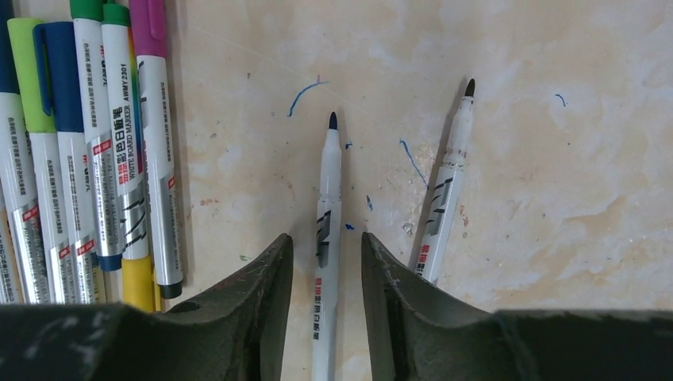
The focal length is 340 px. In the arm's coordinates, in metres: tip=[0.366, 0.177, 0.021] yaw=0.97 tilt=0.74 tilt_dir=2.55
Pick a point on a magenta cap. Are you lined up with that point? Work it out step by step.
Magenta cap: at (148, 17)
Going straight down, the gripper lands at: (327, 239)
Gap right in the picture ≈ -0.067 m
Gap up in the picture ≈ 0.087 m
Picture right, in the arm's axes = (cos(yaw), sin(yaw)) = (cos(0.97), sin(0.97)) = (0.565, 0.825)
Picture up, in the arm's axes = (-sin(yaw), cos(yaw)) = (-0.825, 0.565)
Move = gap right · picture right + gap up · picture up = -0.067 · (0.565, 0.825) + 0.087 · (-0.825, 0.565) = (-0.110, -0.006) m
Goal = tip + move = (0.366, 0.177) + (-0.110, -0.006) = (0.256, 0.171) m
Length of the move = √((-0.110)² + (-0.006)²) = 0.110 m
Lined up (within 0.02 m)? 0.110 ≥ 0.02, so no
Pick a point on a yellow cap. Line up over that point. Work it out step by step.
Yellow cap: at (136, 267)
Going straight down, the gripper lands at: (327, 239)
Gap right in the picture ≈ -0.082 m
Gap up in the picture ≈ -0.013 m
Picture right, in the arm's axes = (cos(yaw), sin(yaw)) = (cos(0.97), sin(0.97)) = (0.565, 0.825)
Picture up, in the arm's axes = (-sin(yaw), cos(yaw)) = (-0.825, 0.565)
Move = gap right · picture right + gap up · picture up = -0.082 · (0.565, 0.825) + (-0.013) · (-0.825, 0.565) = (-0.036, -0.075) m
Goal = tip + move = (0.366, 0.177) + (-0.036, -0.075) = (0.330, 0.102) m
Length of the move = √((-0.036)² + (-0.075)²) = 0.083 m
Lined up before moving (within 0.02 m)? 0.083 ≥ 0.02, so no
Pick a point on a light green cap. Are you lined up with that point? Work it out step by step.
Light green cap: at (20, 25)
Going straight down, the gripper lands at: (327, 239)
Gap right in the picture ≈ -0.114 m
Gap up in the picture ≈ 0.083 m
Picture right, in the arm's axes = (cos(yaw), sin(yaw)) = (cos(0.97), sin(0.97)) = (0.565, 0.825)
Picture up, in the arm's axes = (-sin(yaw), cos(yaw)) = (-0.825, 0.565)
Move = gap right · picture right + gap up · picture up = -0.114 · (0.565, 0.825) + 0.083 · (-0.825, 0.565) = (-0.133, -0.047) m
Goal = tip + move = (0.366, 0.177) + (-0.133, -0.047) = (0.233, 0.130) m
Length of the move = √((-0.133)² + (-0.047)²) = 0.141 m
Lined up (within 0.02 m)? 0.141 ≥ 0.02, so no
